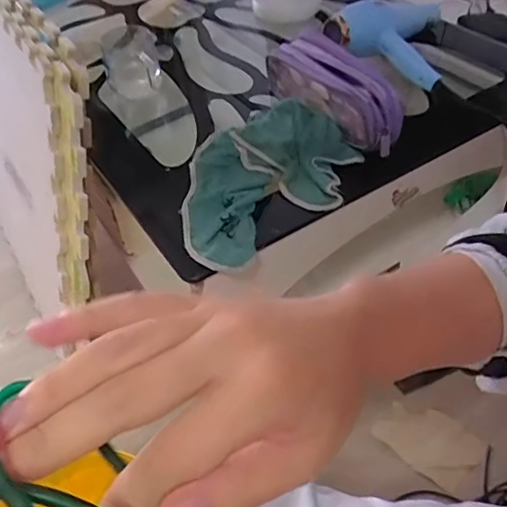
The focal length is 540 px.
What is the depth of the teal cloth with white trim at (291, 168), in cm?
67.0
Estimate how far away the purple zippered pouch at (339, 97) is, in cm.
72.9
